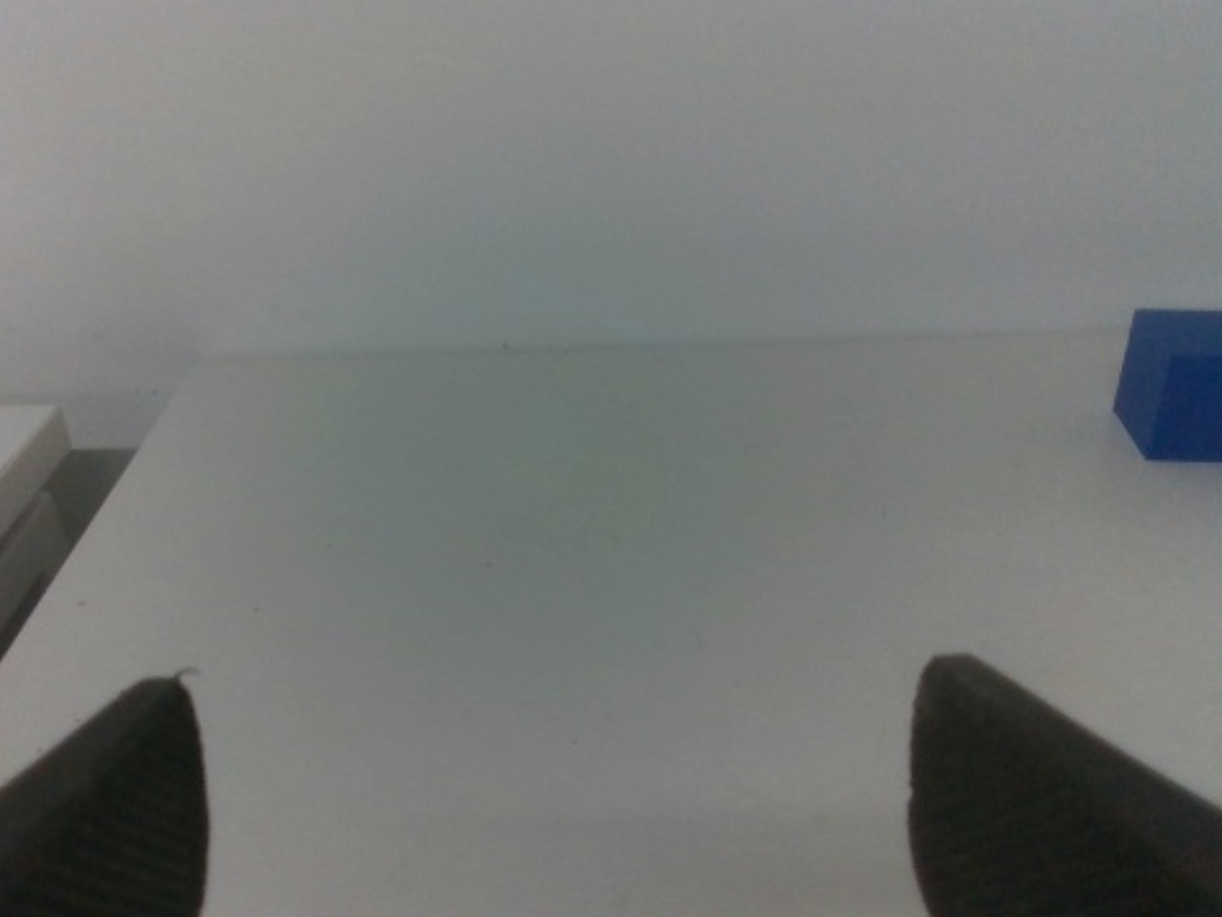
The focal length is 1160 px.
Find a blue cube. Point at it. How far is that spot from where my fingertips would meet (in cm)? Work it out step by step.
Where the fingertips would meet: at (567, 740), depth ≈ 11.9 cm
Blue cube: at (1205, 386), depth ≈ 47.9 cm
Ahead = object depth - fingertip depth = 47.9 - 11.9 = 36.0 cm
Right of the fingertips ≈ 27.2 cm
Down from the fingertips ≈ -5.9 cm
Straight-line distance = √(ahead² + right² + down²) = √(36.0² + 27.2² + (-5.9)²) = 45.5 cm
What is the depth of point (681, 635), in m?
0.41
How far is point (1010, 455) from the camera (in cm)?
51.0
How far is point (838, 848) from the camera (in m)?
0.33
